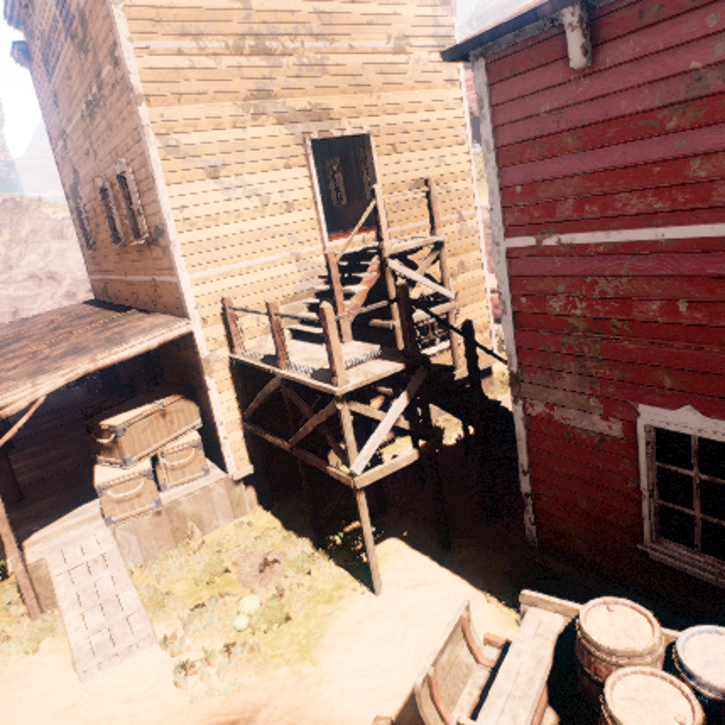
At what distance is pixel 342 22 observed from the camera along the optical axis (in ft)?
35.9

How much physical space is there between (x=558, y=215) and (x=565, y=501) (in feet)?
11.1

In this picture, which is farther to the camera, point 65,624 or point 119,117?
point 119,117

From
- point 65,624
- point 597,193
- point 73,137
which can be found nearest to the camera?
point 597,193

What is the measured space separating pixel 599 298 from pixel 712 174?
1476 mm

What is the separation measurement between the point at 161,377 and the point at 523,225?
1060cm

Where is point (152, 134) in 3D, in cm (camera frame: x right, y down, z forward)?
(-367, -400, 908)

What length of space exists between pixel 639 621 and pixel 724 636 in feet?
1.90

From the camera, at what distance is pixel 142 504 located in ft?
32.6

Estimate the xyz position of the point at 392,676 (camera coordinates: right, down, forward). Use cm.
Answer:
(36, 392, 703)

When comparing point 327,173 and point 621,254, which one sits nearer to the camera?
point 621,254

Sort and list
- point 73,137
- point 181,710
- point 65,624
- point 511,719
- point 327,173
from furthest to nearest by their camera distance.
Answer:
point 327,173, point 73,137, point 65,624, point 181,710, point 511,719

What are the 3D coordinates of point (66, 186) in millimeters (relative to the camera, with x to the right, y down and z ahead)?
(-9359, -5574, 16349)

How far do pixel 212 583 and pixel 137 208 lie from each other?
722 centimetres

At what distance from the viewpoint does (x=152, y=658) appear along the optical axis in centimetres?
791

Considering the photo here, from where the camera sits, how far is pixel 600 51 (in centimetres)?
472

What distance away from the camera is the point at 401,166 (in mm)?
12370

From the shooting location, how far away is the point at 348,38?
11104 millimetres

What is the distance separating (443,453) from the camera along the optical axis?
40.7 feet

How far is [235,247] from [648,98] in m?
7.53

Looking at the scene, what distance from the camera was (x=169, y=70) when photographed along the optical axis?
9.11 meters

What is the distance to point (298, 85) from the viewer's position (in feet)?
34.7

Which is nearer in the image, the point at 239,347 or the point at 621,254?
the point at 621,254
